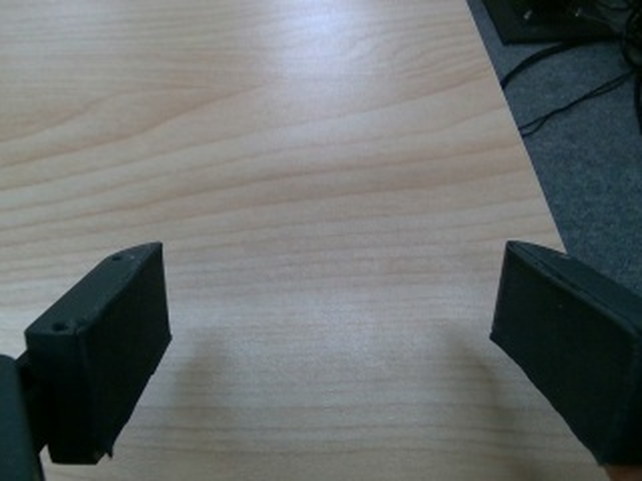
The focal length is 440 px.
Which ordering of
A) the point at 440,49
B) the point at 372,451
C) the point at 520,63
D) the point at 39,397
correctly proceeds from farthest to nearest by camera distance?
1. the point at 520,63
2. the point at 440,49
3. the point at 372,451
4. the point at 39,397

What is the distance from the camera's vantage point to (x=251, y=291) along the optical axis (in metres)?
0.121

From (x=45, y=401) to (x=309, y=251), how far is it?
0.256 ft

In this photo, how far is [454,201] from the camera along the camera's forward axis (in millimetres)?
136

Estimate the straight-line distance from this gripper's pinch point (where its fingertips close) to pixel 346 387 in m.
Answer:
0.031

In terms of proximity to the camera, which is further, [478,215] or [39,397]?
[478,215]

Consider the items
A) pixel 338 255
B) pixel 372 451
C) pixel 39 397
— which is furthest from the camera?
pixel 338 255

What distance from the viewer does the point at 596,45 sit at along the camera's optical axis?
3.799 feet

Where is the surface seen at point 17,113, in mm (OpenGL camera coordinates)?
(-113, 47, -155)

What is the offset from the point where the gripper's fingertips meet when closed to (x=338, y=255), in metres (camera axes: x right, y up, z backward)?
(0.002, 0.002, -0.014)

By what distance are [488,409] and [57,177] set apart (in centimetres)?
14.6

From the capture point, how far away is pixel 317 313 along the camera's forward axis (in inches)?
4.63

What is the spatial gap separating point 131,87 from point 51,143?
0.119 ft

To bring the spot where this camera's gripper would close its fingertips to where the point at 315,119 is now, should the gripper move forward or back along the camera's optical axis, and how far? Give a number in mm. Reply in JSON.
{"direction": "forward", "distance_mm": 41}

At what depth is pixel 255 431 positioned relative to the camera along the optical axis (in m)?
0.102

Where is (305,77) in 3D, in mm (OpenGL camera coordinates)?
(-6, 62, -165)

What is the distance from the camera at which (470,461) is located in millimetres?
100

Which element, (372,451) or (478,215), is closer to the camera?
(372,451)

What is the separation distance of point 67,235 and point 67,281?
1.6cm

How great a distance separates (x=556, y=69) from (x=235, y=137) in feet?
3.974

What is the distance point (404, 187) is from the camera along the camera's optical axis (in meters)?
0.139

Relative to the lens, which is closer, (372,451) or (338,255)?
(372,451)

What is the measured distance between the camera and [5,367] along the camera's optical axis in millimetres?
60

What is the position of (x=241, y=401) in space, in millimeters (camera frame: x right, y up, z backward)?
(-19, -40, -106)

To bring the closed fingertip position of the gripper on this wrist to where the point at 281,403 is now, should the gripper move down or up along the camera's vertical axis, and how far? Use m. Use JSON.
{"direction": "down", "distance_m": 0.033}

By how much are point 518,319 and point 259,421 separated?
0.204ft

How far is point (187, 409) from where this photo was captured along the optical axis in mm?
105
